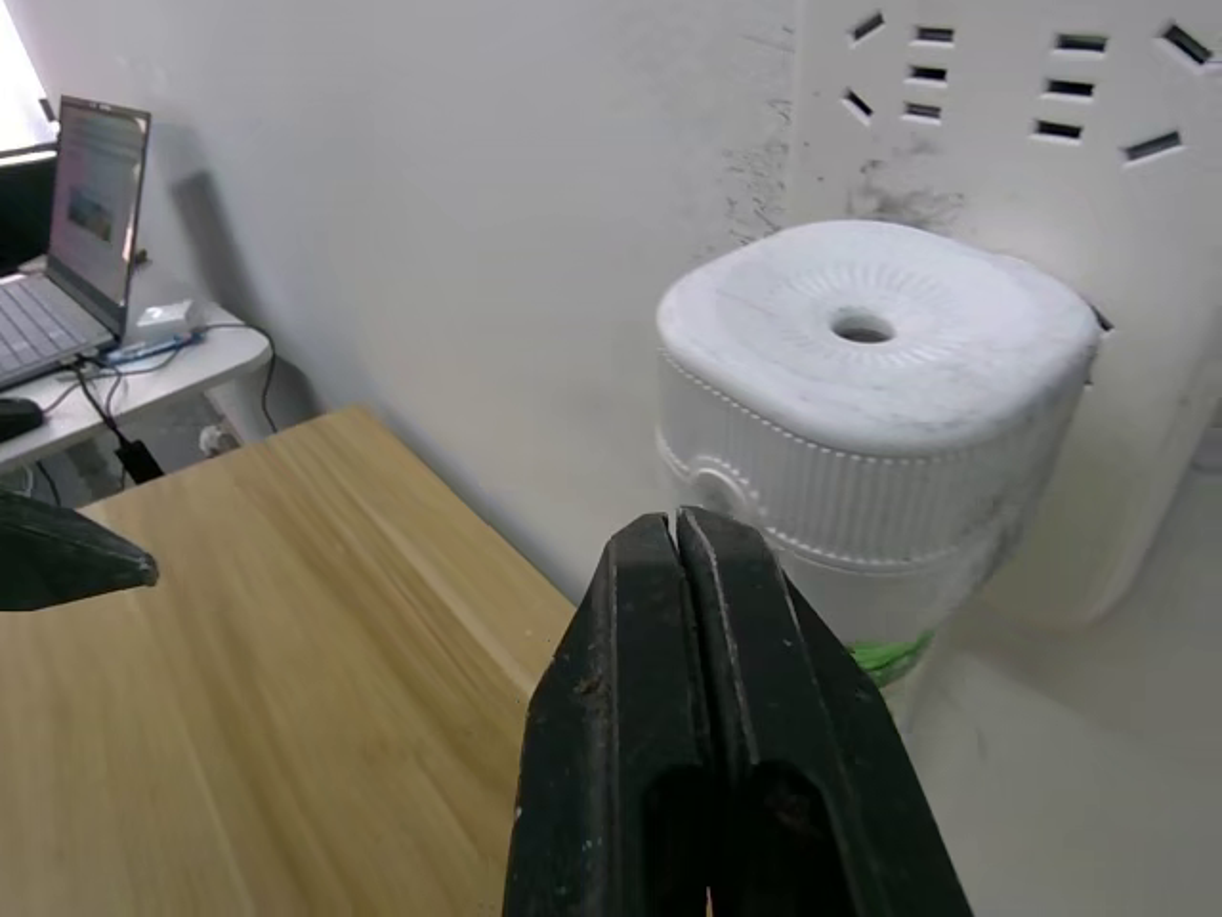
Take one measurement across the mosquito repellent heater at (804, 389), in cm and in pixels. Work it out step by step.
Actual size ~ 6.8 cm
Endpoints: (661, 298), (1022, 528)
Apparent size = sqrt((1022 - 661)**2 + (528 - 298)**2) = 428 px
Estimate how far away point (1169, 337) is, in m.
0.115
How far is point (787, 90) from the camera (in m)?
0.188
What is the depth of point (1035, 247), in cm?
12.7
